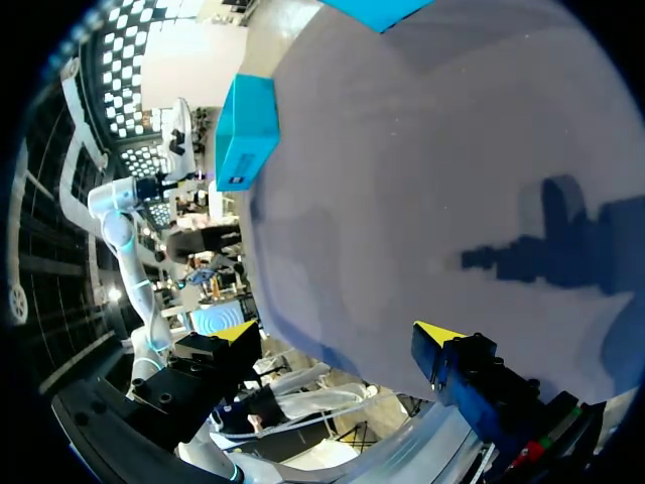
Operator: How much distance separates the camera from the teal box @ x=252, y=131, in millimeters? No need to be exact.
Robot: 487
Operator: How much larger is the depth of pixel x=205, y=293 than that of pixel x=323, y=164, in millimeters? No need to be exact.
Robot: 3530
Operator: Say the depth of pixel x=286, y=270. In millimeters, please. No need to be exact.
Robot: 616
Operator: So how far away from us is pixel x=206, y=182 in this picture, in millimeters? No need to be exact.
Robot: 5761
Operator: Judging by depth only, is pixel x=292, y=410 nearer to the viewer than pixel x=437, y=109? (Y/N)
Robot: N
Operator: What's the depth of pixel x=309, y=269 in this frame, in millimeters? No need to be exact.
Robot: 507
Operator: In three-dimensional space, how far apart are the teal box @ x=252, y=131 and pixel x=323, y=164, in millimeters? No need to be exact.
Robot: 265
